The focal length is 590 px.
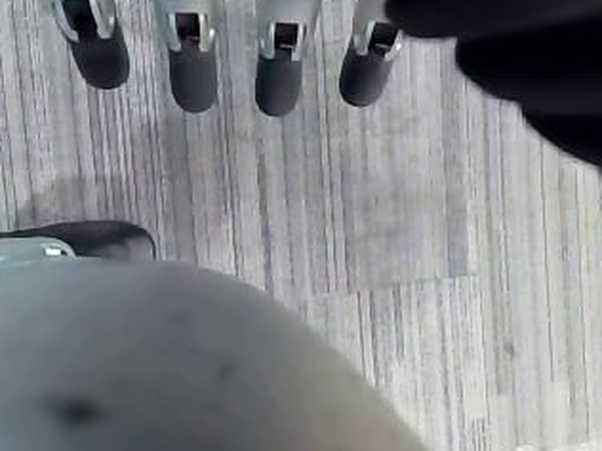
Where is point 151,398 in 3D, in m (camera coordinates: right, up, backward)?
(-0.028, -0.032, -0.110)

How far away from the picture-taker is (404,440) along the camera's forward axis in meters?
0.140

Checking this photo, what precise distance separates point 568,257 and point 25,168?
644 mm

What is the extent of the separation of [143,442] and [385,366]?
60.7cm

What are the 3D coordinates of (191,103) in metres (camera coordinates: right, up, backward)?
(-0.035, 0.038, -0.185)

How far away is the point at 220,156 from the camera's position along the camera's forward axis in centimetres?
59.2

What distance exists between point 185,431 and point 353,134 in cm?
56.3

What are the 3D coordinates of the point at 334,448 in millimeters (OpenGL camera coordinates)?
(6, -42, -111)

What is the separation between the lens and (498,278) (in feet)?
2.408

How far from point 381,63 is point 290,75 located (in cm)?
2.7

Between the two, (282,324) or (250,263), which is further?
(250,263)

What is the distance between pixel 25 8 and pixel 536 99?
554 millimetres

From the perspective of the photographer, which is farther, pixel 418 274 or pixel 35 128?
pixel 418 274

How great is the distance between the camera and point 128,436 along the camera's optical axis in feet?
0.333

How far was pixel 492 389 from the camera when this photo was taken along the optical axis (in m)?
0.743

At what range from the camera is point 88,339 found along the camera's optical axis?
0.122 metres

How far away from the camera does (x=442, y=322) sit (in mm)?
707

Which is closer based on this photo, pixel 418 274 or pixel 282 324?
pixel 282 324

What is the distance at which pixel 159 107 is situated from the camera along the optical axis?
1.856ft

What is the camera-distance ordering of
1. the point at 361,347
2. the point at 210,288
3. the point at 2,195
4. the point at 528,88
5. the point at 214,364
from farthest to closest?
the point at 361,347
the point at 2,195
the point at 210,288
the point at 214,364
the point at 528,88

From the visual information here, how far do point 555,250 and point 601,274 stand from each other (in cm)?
8.5

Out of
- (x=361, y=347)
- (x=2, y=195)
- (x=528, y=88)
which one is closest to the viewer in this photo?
(x=528, y=88)

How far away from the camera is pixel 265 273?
0.618 m
